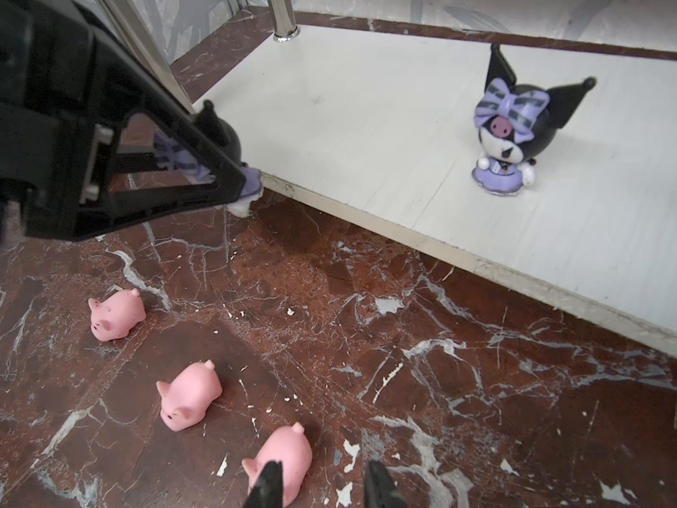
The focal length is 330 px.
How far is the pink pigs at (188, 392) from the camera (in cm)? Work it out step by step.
True size ≈ 3.4 cm
Endpoints: (178, 374), (202, 419)
Size in the image = √((202 - 178)² + (419 - 374)²) = 51 px
Depth = focal length · true size / size in the image = 330 · 3.4 / 51 = 22.0 cm
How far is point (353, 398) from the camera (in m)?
0.222
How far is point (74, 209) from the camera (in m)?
0.113
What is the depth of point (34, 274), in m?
0.361
